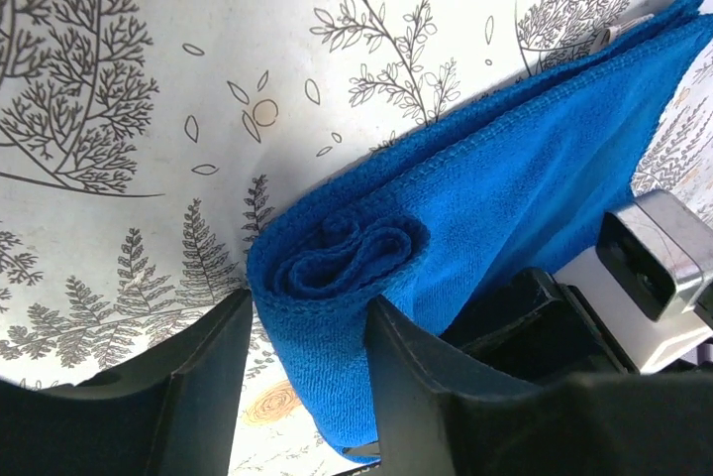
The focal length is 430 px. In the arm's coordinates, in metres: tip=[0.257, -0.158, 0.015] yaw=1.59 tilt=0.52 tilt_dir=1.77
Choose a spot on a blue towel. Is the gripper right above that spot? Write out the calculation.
Blue towel: pixel (476, 202)
Where the gripper would land: (306, 298)
Error right in the picture ≈ 0.073 m
Error up in the picture ≈ 0.015 m
Picture right, in the arm's axes = (cos(yaw), sin(yaw)) = (cos(1.59), sin(1.59)) = (-0.019, 1.000)
Picture up, in the arm's axes = (-sin(yaw), cos(yaw)) = (-1.000, -0.019)
Move = error right * picture right + error up * picture up = 0.073 * (-0.019, 1.000) + 0.015 * (-1.000, -0.019) = (-0.016, 0.073) m
Target = tip + move = (0.257, -0.158) + (-0.016, 0.073) = (0.241, -0.085) m
Distance to move = sqrt((-0.016)^2 + 0.073^2) = 0.075 m
Lined up (within 0.02 m)? 0.075 >= 0.02, so no
